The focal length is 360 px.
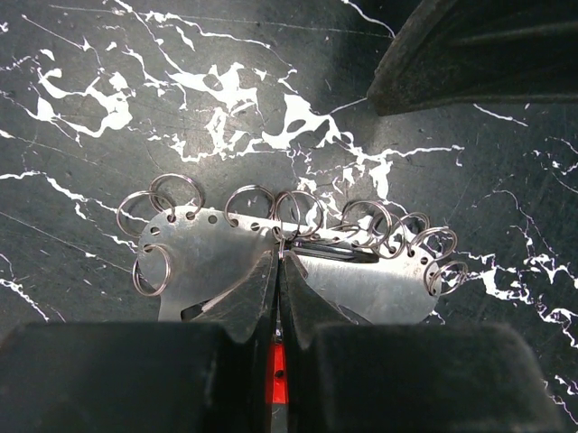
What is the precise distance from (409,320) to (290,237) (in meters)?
0.077

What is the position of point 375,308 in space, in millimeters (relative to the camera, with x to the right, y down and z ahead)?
(47, 45, 180)

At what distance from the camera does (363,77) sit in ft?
0.562

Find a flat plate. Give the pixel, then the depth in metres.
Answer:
[200, 262], 0.167 metres

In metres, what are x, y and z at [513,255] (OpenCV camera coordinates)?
(0.126, 0.020, 0.191)

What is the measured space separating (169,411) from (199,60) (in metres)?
0.160

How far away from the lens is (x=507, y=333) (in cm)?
3.4

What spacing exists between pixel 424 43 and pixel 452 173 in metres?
0.101

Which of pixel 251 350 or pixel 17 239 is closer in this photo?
pixel 251 350

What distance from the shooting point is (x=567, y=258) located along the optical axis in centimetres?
19.6

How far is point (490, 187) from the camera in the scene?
0.610 feet

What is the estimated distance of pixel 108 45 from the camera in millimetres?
154

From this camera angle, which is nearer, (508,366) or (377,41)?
(508,366)

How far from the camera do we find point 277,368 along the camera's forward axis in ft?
0.563

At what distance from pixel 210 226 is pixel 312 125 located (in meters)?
0.068

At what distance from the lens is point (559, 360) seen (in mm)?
201

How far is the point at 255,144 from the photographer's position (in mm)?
167

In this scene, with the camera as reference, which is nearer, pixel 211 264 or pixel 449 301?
pixel 211 264
